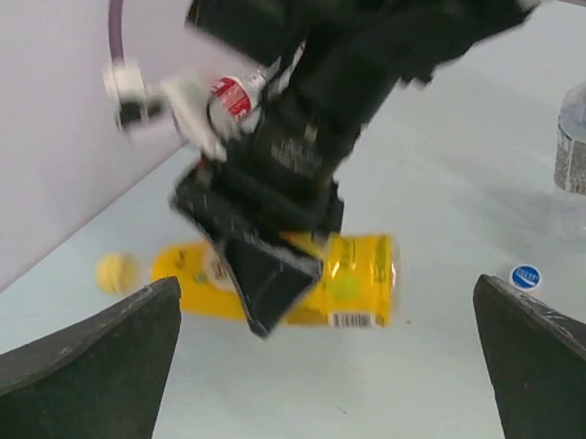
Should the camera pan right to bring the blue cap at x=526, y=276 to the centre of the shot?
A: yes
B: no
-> A
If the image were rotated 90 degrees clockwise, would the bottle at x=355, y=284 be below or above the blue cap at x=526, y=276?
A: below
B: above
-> B
